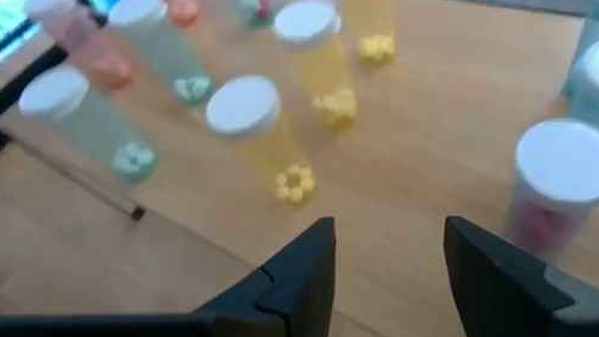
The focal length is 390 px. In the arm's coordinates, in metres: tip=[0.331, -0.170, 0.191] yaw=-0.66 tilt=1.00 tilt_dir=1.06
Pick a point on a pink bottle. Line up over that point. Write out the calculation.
Pink bottle: at (55, 10)
Going straight down, the gripper lands at: (416, 291)
Gap right in the image ~ -0.180 m
Gap up in the image ~ 0.145 m
Image right, in the arm's axes = (cos(yaw), sin(yaw)) = (cos(-0.66), sin(-0.66)) = (0.790, -0.613)
Image up, in the arm's axes = (-sin(yaw), cos(yaw)) = (0.613, 0.790)
Move = gap right * image right + gap up * image up = -0.180 * (0.790, -0.613) + 0.145 * (0.613, 0.790) = (-0.053, 0.225) m
New position = tip + move = (0.331, -0.170) + (-0.053, 0.225) = (0.278, 0.055) m
Distance to move = sqrt((-0.053)**2 + 0.225**2) = 0.231 m
Lined up to begin with (within 0.02 m)? 0.231 >= 0.02, so no
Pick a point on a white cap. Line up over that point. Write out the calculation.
White cap: at (245, 104)
Going straight down, the gripper lands at: (416, 291)
Gap right in the image ~ -0.051 m
Gap up in the image ~ 0.051 m
Image right, in the arm's axes = (cos(yaw), sin(yaw)) = (cos(-0.66), sin(-0.66)) = (0.790, -0.613)
Image up, in the arm's axes = (-sin(yaw), cos(yaw)) = (0.613, 0.790)
Move = gap right * image right + gap up * image up = -0.051 * (0.790, -0.613) + 0.051 * (0.613, 0.790) = (-0.009, 0.072) m
New position = tip + move = (0.331, -0.170) + (-0.009, 0.072) = (0.322, -0.098) m
Distance to move = sqrt((-0.009)**2 + 0.072**2) = 0.073 m
Lined up to begin with (within 0.02 m)? 0.073 >= 0.02, so no
